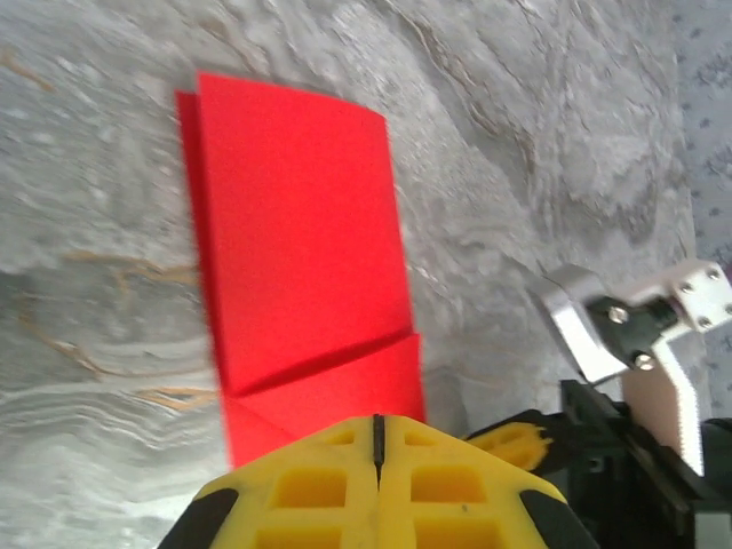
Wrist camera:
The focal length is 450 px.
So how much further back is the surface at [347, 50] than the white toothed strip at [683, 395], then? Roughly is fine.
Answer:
Behind the white toothed strip at [683, 395], at a greater camera distance, sits the surface at [347, 50], by 4 cm.
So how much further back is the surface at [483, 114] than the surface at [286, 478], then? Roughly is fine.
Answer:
Behind the surface at [286, 478], at a greater camera distance, sits the surface at [483, 114], by 19 cm.
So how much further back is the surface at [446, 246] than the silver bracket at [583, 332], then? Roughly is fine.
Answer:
Behind the silver bracket at [583, 332], at a greater camera distance, sits the surface at [446, 246], by 7 cm.
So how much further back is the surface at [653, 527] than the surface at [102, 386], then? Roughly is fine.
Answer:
Behind the surface at [102, 386], at a greater camera distance, sits the surface at [653, 527], by 3 cm.
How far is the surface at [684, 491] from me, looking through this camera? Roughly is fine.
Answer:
From the lens, the surface at [684, 491] is about 15 cm away.
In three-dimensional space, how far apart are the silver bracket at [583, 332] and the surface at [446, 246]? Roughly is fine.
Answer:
distance from the silver bracket at [583, 332] to the surface at [446, 246] is roughly 8 cm
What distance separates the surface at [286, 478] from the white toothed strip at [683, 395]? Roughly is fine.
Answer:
Between the surface at [286, 478] and the white toothed strip at [683, 395], the distance is 15 cm.
